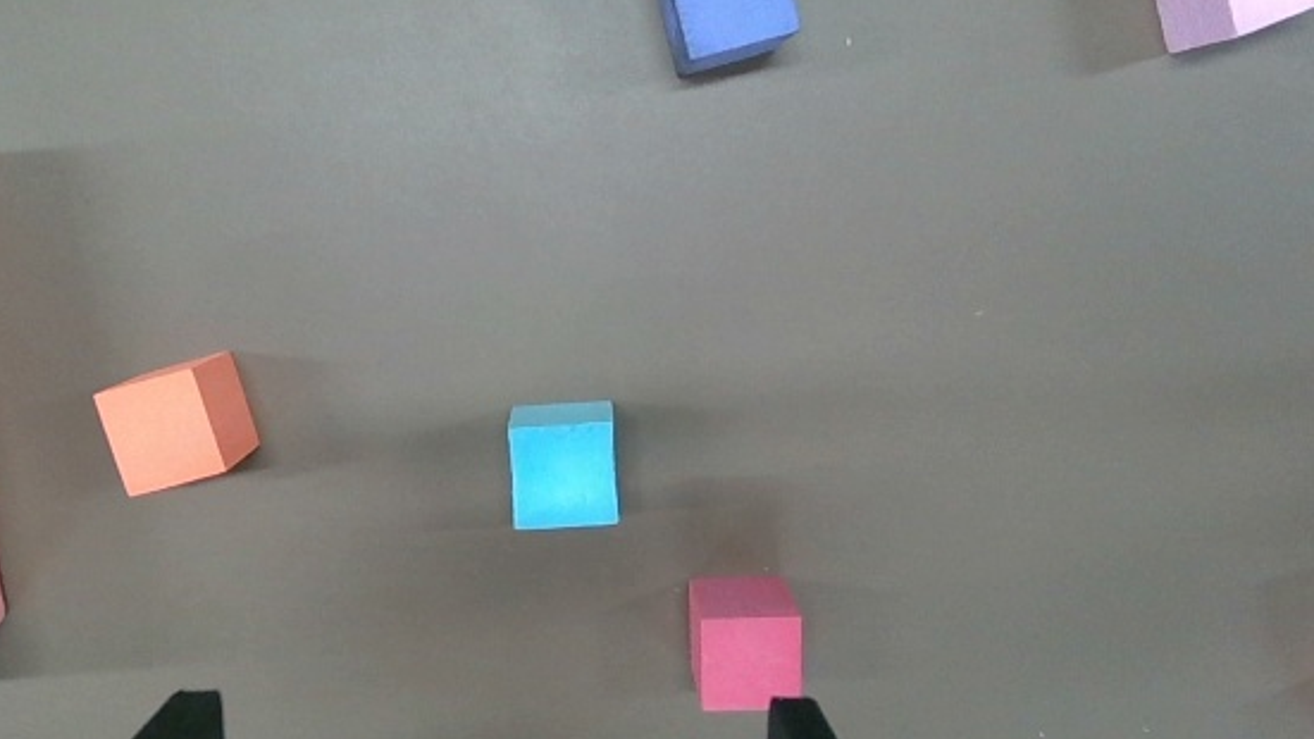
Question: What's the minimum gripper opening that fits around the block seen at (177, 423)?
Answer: Approx. 8 cm

